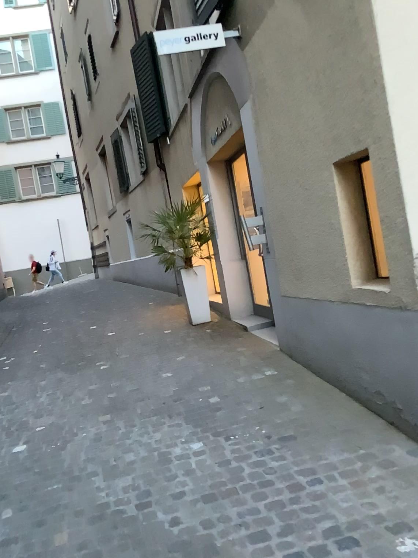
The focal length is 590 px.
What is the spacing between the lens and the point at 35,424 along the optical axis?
13.8ft

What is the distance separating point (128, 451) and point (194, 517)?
3.01 ft

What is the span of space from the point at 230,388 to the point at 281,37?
2.47 metres

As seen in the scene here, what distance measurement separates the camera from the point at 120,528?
2611mm

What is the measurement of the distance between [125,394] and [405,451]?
2.31 metres

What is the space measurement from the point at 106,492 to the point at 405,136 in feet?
7.41

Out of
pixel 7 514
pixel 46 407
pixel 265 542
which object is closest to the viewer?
pixel 265 542

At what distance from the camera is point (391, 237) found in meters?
2.88

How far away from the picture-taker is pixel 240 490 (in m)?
2.78

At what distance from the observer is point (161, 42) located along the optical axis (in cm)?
481

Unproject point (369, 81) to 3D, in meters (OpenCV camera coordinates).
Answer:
(0.78, -0.96, 2.83)

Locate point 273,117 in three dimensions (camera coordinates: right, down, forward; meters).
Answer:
(0.47, -1.18, 4.25)

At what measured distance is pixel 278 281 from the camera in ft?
16.1

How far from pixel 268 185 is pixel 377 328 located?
1788mm

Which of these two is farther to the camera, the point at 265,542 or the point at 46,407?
the point at 46,407

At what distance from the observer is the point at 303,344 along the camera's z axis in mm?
4556

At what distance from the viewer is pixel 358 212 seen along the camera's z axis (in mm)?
3431

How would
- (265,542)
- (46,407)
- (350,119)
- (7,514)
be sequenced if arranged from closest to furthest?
(265,542), (7,514), (350,119), (46,407)

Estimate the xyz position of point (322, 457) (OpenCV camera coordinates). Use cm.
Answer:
(57, 90, 299)

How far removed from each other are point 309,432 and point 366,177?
146 centimetres

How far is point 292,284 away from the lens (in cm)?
461
